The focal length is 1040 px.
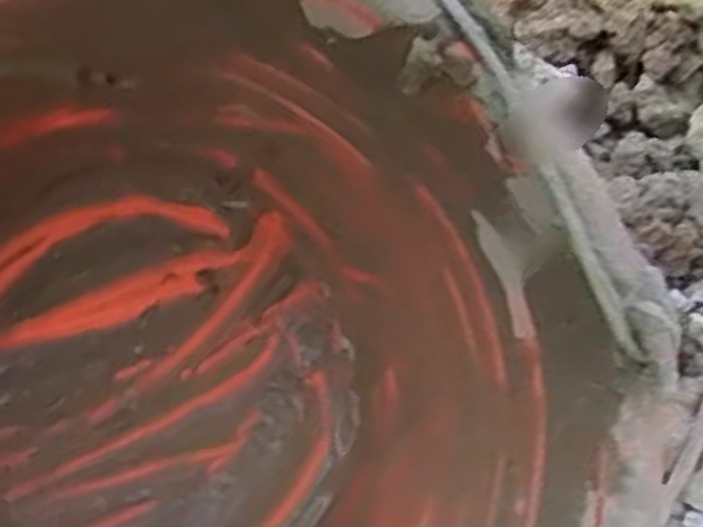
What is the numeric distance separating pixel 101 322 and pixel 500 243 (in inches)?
6.75

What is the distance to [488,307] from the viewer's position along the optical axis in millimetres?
273

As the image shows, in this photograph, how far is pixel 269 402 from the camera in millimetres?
376

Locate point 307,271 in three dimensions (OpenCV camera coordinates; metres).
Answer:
(-0.016, 0.003, 0.368)

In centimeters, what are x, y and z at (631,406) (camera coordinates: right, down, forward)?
(6.1, 3.1, 22.5)

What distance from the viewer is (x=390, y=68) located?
23.7 centimetres

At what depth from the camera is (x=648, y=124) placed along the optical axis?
57.8 cm

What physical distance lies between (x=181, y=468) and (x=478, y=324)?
0.466ft

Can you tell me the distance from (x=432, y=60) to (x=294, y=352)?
17.3 centimetres

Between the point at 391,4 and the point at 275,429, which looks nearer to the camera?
the point at 391,4

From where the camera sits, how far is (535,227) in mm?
237

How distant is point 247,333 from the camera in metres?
0.37

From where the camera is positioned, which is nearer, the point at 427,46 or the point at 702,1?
the point at 427,46

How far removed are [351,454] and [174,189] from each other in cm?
11.1

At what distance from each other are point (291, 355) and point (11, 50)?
0.15 metres

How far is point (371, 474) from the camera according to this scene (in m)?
0.35

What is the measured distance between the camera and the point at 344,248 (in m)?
0.34

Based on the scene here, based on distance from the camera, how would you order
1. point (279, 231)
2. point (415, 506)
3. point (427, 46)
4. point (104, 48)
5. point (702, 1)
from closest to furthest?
point (427, 46) < point (104, 48) < point (415, 506) < point (279, 231) < point (702, 1)

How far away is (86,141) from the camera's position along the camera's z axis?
1.077ft

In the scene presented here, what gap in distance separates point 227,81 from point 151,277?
0.10 meters

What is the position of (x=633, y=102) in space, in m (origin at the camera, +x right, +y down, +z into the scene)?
(0.158, -0.091, 0.579)

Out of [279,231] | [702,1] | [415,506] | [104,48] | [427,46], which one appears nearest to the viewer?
[427,46]

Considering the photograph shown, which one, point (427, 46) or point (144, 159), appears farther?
point (144, 159)
